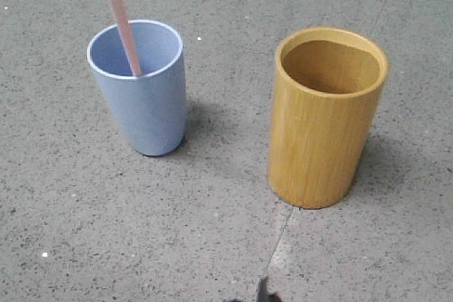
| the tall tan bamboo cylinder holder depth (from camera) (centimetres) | 38 |
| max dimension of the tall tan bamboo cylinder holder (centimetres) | 15 |
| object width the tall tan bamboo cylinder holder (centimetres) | 8 |
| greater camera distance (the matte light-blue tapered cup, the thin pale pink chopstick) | matte light-blue tapered cup |
